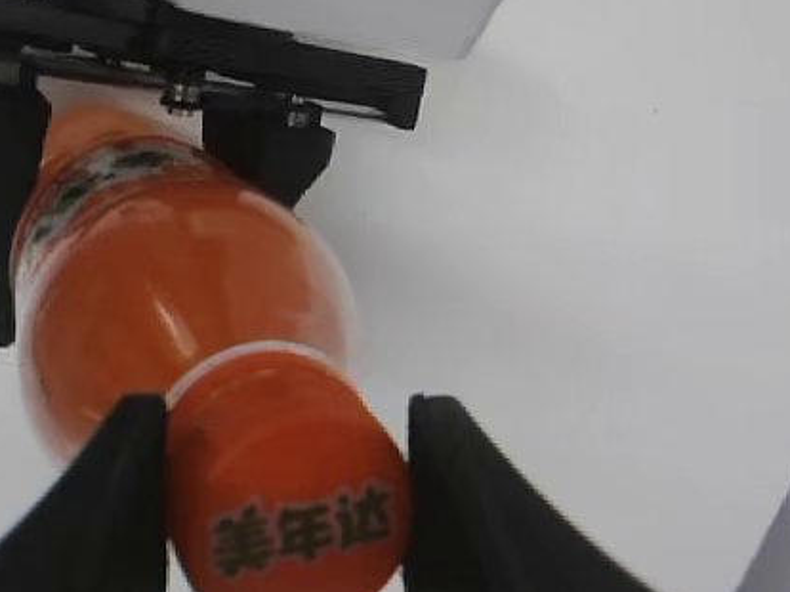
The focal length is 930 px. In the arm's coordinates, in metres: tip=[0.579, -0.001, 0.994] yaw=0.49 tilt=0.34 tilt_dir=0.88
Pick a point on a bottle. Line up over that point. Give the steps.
Bottle: pixel (165, 275)
Spot straight below the gripper: (291, 472)
Gap right in the image ≈ -0.008 m
Gap up in the image ≈ 0.017 m
Image right, in the arm's axes = (cos(yaw), sin(yaw)) = (cos(0.49), sin(0.49)) = (0.882, 0.471)
Image up, in the arm's axes = (-sin(yaw), cos(yaw)) = (-0.471, 0.882)
Move = gap right · image right + gap up · image up = -0.008 · (0.882, 0.471) + 0.017 · (-0.471, 0.882) = (-0.015, 0.011) m
New position = tip + move = (0.579, -0.001) + (-0.015, 0.011) = (0.564, 0.010) m
Distance to move = √((-0.015)² + 0.011²) = 0.019 m
Lined up already (within 0.02 m)? 0.019 < 0.02, so yes
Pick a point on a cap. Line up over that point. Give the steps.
Cap: pixel (287, 512)
Spot straight below the gripper: (291, 472)
Gap right in the image ≈ -0.005 m
Gap up in the image ≈ 0.003 m
Image right, in the arm's axes = (cos(yaw), sin(yaw)) = (cos(0.49), sin(0.49)) = (0.882, 0.471)
Image up, in the arm's axes = (-sin(yaw), cos(yaw)) = (-0.471, 0.882)
Move = gap right · image right + gap up · image up = -0.005 · (0.882, 0.471) + 0.003 · (-0.471, 0.882) = (-0.006, 0.000) m
New position = tip + move = (0.579, -0.001) + (-0.006, 0.000) = (0.573, -0.001) m
Distance to move = √((-0.006)² + 0.000²) = 0.006 m
Lined up already (within 0.02 m)? 0.006 < 0.02, so yes
